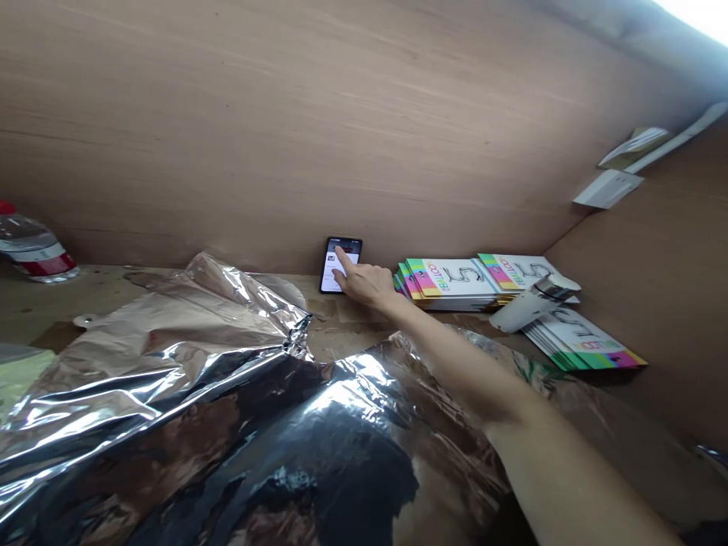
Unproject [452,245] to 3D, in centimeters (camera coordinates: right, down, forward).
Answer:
(22.7, -9.4, 62.2)

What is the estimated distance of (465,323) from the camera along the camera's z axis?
1.848 feet

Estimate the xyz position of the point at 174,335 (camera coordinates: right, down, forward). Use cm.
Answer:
(-28.9, 12.6, 35.2)

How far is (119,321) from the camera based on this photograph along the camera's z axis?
0.348 m

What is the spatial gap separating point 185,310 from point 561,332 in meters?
0.737

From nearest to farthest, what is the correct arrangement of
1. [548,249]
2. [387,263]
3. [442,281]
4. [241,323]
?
[241,323] → [442,281] → [387,263] → [548,249]

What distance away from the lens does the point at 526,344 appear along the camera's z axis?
1.789 feet

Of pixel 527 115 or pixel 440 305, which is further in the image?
pixel 440 305

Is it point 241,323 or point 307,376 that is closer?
point 307,376

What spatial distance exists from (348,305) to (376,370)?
0.181 meters

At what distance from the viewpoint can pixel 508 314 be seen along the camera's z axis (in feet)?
1.817

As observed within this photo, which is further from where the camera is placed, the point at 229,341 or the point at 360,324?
the point at 360,324

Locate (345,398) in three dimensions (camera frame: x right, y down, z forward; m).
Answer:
(-0.027, 0.239, 0.344)

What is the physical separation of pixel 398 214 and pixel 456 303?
0.965 feet

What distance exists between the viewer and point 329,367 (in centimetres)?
37.4

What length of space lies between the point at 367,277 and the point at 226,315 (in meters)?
0.265

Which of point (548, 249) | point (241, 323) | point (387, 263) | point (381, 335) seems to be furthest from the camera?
point (548, 249)

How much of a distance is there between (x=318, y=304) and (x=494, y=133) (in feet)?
1.667

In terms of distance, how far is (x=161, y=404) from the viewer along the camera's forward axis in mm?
280

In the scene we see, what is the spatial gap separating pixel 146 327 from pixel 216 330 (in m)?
0.099

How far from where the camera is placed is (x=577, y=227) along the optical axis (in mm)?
611

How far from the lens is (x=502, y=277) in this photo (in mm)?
557

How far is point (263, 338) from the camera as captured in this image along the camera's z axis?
0.382 meters
